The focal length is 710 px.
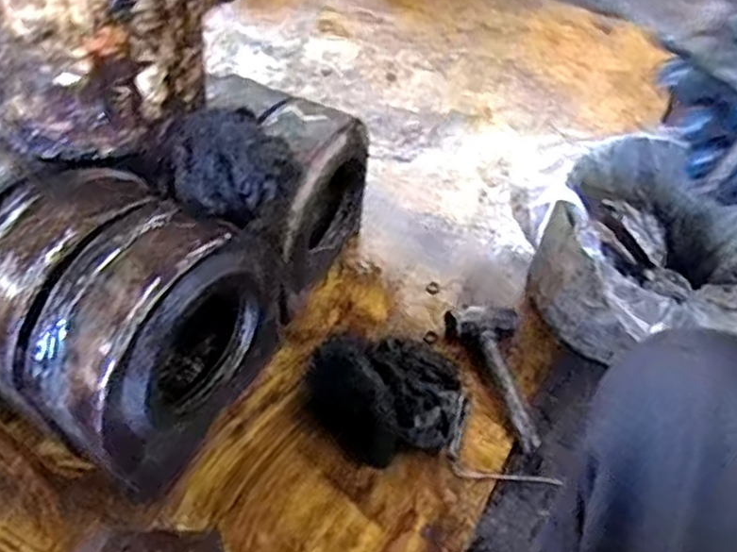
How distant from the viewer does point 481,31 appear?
155.8 cm

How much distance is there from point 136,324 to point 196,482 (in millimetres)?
272

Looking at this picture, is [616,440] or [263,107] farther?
[263,107]

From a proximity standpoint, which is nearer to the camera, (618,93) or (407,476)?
(407,476)

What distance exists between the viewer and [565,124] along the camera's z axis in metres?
1.367

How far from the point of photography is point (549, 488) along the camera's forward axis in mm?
866

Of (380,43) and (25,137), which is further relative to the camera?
(380,43)

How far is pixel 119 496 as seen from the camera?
0.851 meters

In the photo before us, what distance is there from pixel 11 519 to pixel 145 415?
0.259 metres

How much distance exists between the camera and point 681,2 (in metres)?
0.429

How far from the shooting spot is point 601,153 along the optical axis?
39.43 inches

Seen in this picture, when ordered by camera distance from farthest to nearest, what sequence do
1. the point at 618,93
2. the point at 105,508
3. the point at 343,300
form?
the point at 618,93, the point at 343,300, the point at 105,508

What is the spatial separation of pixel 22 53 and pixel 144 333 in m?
0.308

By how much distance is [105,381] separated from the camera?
0.683m

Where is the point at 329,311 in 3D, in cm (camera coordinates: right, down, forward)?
(-5.7, 5.3, 104.1)

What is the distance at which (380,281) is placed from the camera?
108.7 cm

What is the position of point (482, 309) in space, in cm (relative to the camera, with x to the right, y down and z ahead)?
(16.2, 4.7, 100.4)

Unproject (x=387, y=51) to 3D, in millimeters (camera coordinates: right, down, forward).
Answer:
(39, -468, 1480)

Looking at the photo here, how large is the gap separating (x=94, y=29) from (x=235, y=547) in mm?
582

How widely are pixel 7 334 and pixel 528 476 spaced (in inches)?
24.38

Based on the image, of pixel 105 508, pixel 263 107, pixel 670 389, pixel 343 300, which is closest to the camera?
pixel 670 389

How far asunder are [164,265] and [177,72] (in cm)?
24.7

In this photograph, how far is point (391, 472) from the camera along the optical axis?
88.0cm
